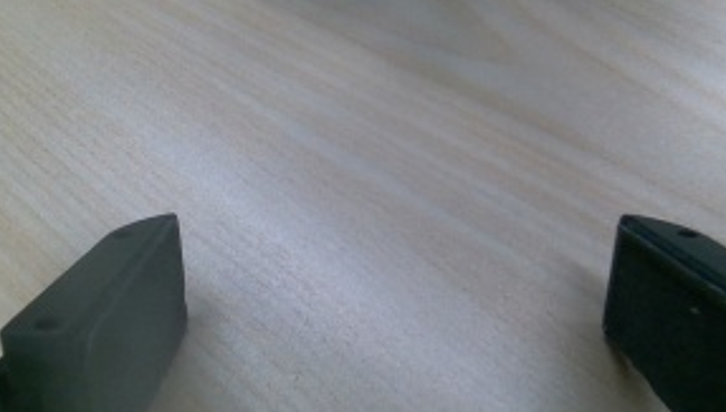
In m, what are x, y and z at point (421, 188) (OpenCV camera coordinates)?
(0.012, -0.004, 0.119)

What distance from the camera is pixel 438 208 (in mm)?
116

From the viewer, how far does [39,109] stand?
12.8cm

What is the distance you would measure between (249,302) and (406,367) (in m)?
0.032

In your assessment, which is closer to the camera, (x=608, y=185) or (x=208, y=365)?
(x=208, y=365)

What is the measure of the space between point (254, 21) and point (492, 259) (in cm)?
8.7

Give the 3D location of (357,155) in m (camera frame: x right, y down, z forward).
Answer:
(-0.001, -0.011, 0.123)

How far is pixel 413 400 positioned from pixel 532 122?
6.9 cm

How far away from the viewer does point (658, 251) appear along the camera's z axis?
0.254 feet

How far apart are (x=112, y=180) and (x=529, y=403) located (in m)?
0.096

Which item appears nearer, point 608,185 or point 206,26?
point 608,185

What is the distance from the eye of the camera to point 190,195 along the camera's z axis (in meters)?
0.117

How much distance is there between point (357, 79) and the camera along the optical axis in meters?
0.134

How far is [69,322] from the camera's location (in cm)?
6.0

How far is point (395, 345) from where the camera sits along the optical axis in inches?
4.01

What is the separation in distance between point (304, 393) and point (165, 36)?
0.319 feet

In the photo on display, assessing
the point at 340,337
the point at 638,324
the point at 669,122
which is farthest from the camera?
the point at 669,122

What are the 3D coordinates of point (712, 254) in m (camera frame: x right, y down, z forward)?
(0.047, 0.006, 0.075)

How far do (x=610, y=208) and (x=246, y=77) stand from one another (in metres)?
0.088

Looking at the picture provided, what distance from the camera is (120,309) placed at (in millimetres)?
67

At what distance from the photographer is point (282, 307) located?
0.345 ft

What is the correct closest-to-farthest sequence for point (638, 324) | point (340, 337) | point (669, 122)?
point (638, 324), point (340, 337), point (669, 122)

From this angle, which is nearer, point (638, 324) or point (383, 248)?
point (638, 324)
